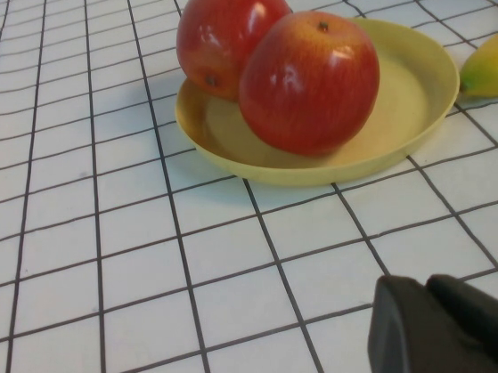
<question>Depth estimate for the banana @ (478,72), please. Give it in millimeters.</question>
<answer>342 millimeters.</answer>
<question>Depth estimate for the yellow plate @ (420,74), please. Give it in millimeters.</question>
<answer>367 millimeters.</answer>
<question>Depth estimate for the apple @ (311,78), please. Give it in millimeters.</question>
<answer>287 millimeters.</answer>
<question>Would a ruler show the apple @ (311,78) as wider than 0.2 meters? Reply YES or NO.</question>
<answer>NO.</answer>
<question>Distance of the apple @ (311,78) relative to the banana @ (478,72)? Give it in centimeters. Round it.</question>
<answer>13 centimeters.</answer>
